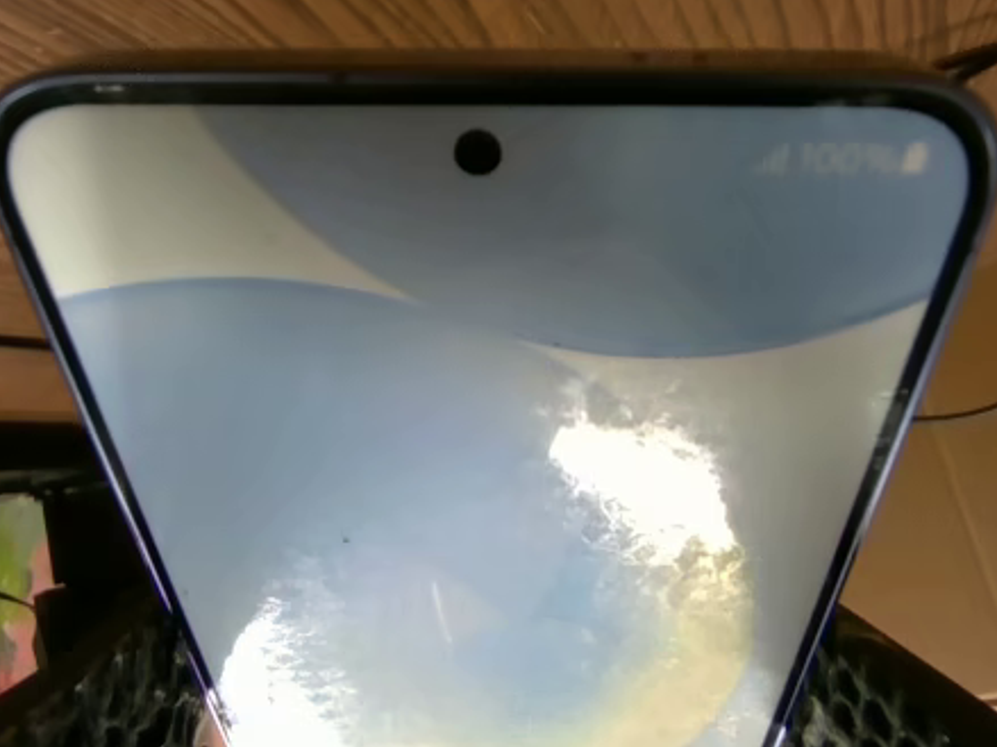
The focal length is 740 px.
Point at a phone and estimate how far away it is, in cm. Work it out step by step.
Pixel: (496, 316)
Endpoints: (82, 415), (909, 415)
Size in the image = 909 - 82 = 827 px
True size ~ 8.1 cm
Distance = focal length * true size / size in the image = 740 * 8.1 / 827 = 7.2 cm
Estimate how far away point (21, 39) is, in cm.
15.1
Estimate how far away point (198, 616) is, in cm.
8.3
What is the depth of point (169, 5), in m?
0.153
